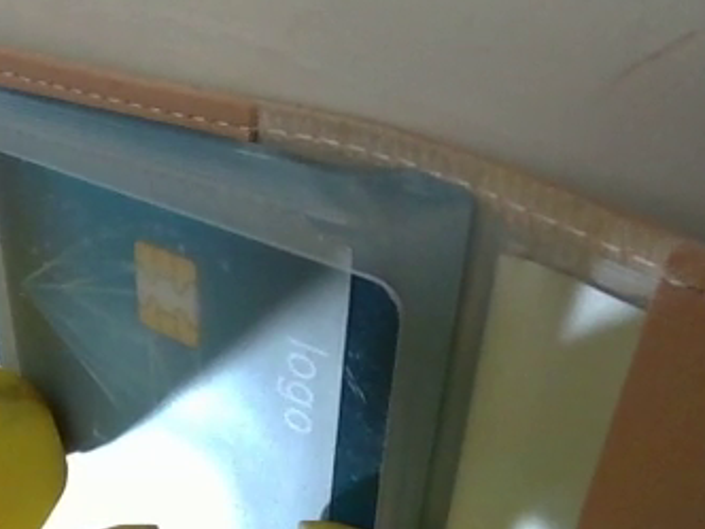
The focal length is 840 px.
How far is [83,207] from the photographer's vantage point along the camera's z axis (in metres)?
0.092

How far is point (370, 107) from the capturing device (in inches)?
3.27

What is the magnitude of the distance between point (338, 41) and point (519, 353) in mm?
34

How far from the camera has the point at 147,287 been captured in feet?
0.294

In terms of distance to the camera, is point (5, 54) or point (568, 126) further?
point (5, 54)

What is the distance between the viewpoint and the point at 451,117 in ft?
0.260

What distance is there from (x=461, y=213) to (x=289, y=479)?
0.115 feet

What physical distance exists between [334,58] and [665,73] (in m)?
0.030

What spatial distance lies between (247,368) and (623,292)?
37 millimetres

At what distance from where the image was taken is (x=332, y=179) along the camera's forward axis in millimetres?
78

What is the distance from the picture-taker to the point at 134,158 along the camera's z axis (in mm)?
86

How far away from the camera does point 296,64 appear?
0.279 feet

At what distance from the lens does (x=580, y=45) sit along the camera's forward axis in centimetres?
7.1

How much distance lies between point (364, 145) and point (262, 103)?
1.3cm

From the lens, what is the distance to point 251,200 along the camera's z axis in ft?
0.258

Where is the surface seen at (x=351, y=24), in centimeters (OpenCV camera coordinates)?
(0.0, -2.3, 8.0)

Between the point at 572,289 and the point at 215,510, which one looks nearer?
the point at 572,289

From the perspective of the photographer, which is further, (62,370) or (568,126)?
(62,370)

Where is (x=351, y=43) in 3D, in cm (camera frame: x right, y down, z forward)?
(0.0, -2.1, 8.1)

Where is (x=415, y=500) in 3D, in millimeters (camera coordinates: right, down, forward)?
(6, 24, 88)
